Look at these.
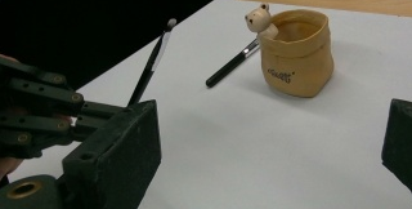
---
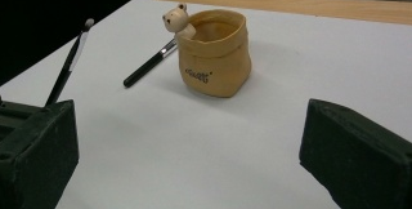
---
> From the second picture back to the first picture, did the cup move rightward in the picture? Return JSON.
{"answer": "yes"}
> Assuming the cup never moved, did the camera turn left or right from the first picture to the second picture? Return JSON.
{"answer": "right"}
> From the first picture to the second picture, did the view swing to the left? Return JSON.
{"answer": "no"}
